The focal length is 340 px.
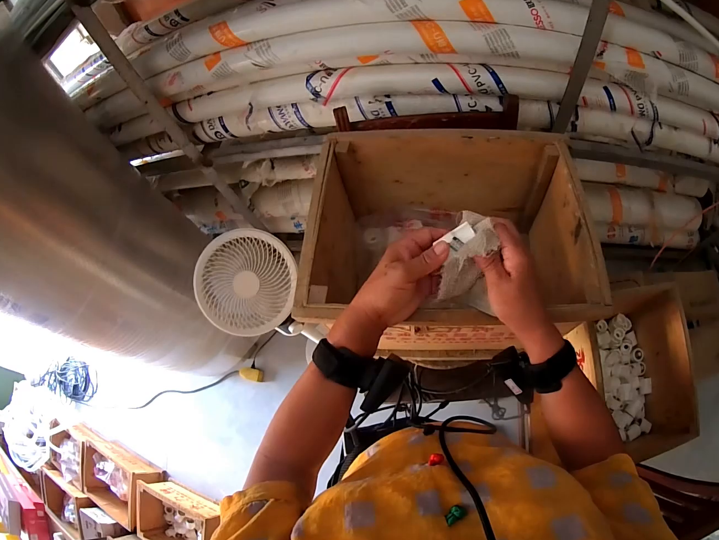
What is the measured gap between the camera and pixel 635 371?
682 mm

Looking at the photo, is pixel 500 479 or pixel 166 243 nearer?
pixel 500 479

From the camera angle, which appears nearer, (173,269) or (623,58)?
(623,58)

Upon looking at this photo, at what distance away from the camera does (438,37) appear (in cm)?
54.5

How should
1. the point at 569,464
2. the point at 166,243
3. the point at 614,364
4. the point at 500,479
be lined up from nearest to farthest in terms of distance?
the point at 500,479
the point at 569,464
the point at 614,364
the point at 166,243

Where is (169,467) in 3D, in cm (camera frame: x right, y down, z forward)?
(-91.4, 91.2, 121.8)

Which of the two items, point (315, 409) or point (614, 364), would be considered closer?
point (315, 409)

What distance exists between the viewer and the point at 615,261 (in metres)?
1.260

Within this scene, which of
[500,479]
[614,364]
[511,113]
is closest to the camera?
[500,479]

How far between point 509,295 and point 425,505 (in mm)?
209

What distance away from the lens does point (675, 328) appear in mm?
571

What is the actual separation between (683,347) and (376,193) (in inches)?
32.83

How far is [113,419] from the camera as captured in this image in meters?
1.363

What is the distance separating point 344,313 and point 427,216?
339mm

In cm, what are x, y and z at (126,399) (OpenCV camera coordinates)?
(-127.0, 68.6, 142.2)

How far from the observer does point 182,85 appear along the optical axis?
68.3 cm

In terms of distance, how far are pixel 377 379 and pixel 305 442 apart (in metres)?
0.105

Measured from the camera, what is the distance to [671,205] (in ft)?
3.100

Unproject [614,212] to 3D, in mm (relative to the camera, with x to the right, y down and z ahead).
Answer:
(980, -227, 1036)

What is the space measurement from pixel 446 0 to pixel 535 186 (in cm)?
40.4

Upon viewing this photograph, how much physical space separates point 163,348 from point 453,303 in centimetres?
99.6

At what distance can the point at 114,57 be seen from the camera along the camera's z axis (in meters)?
0.491

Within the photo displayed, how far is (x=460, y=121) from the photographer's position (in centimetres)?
66.0
